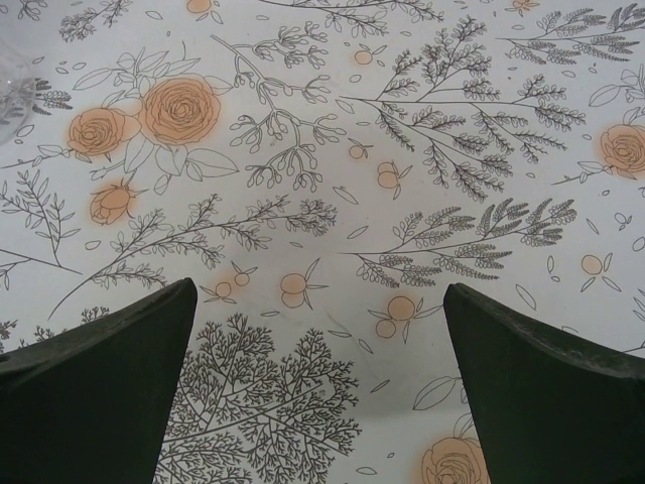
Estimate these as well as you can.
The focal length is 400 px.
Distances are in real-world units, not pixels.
The segment joining the spot at pixel (444,22) and the spot at pixel (576,366) has a length of 7.9 in.
The segment joining the spot at pixel (142,270) and the spot at pixel (221,450) has a length of 3.2 in.
The segment joining the spot at pixel (135,147) and the spot at pixel (415,142) has a length of 5.3 in.
Out of the spot at pixel (576,366) and the spot at pixel (142,270), the one further from the camera is the spot at pixel (142,270).
